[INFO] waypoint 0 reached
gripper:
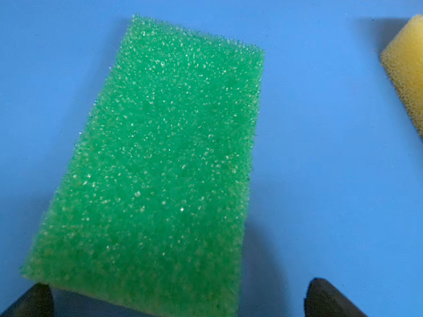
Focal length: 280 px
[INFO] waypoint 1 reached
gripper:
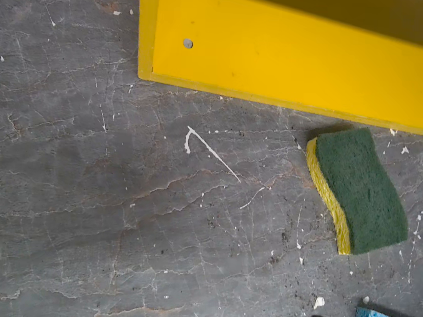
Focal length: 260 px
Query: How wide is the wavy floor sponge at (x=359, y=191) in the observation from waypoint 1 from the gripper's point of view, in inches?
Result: approx. 2.7 inches
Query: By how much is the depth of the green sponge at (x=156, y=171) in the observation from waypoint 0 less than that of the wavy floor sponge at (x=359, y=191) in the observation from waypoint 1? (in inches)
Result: 5.4 inches
